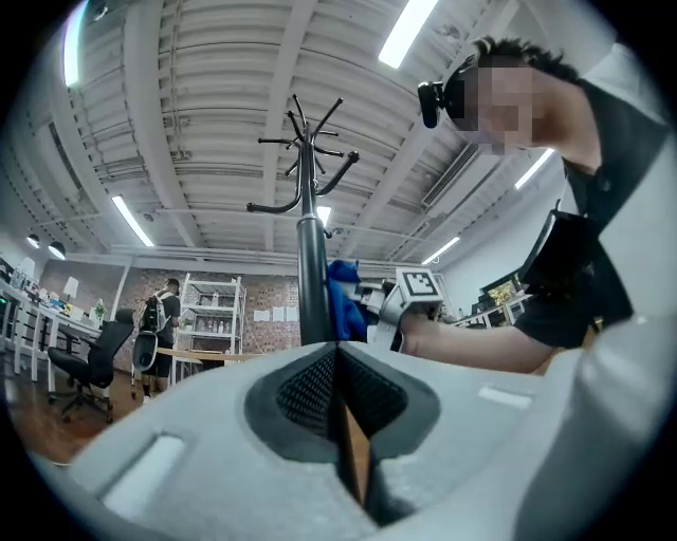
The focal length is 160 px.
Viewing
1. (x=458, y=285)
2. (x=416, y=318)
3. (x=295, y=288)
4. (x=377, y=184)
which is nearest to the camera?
(x=416, y=318)

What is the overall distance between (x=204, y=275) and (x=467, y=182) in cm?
571.7

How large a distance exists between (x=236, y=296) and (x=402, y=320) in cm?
295.7

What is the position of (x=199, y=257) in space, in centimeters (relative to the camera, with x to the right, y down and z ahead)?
(-317.1, -16.0, 297.6)

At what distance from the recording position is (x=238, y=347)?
2576 mm

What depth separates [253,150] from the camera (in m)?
1.788

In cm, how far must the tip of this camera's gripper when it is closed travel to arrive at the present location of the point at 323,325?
11.5

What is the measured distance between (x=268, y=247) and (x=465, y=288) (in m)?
5.678

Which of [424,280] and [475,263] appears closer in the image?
[424,280]

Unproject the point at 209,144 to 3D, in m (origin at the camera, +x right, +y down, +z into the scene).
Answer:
(-1.747, -1.647, 1.505)

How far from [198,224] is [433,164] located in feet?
15.372

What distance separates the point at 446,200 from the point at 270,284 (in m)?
4.124

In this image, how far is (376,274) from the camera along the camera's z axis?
463.0 cm

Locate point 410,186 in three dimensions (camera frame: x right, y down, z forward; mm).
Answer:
(1375, -1470, 2675)

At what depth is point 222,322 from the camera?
7.547 feet

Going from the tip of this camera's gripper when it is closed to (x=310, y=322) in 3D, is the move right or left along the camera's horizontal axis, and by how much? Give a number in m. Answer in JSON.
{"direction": "left", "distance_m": 0.047}

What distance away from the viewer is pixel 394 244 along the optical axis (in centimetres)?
421.8

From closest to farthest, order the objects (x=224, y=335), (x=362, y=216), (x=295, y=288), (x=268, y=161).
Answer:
(x=268, y=161) → (x=224, y=335) → (x=362, y=216) → (x=295, y=288)

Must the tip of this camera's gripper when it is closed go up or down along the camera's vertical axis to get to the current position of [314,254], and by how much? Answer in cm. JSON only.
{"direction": "up", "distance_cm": 7.1}

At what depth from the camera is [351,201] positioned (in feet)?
9.493

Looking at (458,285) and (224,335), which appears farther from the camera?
(458,285)

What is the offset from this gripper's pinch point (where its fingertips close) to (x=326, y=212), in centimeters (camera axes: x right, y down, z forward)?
(-17.4, -79.5, 211.2)

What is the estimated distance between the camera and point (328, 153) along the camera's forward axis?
0.544m

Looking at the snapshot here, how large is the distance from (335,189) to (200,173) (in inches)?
88.89

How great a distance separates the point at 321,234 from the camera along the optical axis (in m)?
0.299

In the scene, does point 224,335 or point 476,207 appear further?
point 476,207

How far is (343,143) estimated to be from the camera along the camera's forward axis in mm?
1907
